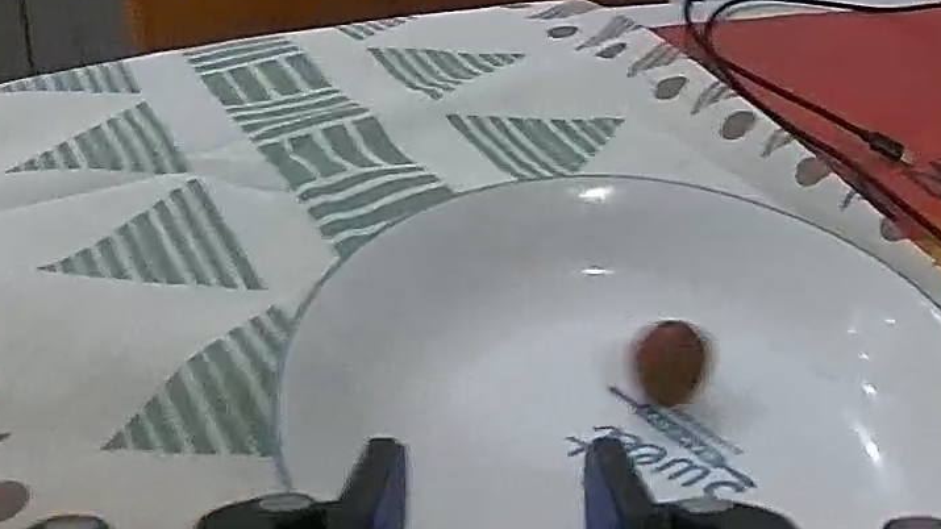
Q: With columns numbered from the right edge, is the column shift that would bring the round ceramic plate at [841, 300] to the centre negative or positive?
A: positive
Q: If each half of the frame held a separate inventory, which half's inventory, left or right, would contain the small reddish-brown round fruit at [670, 362]?
A: right
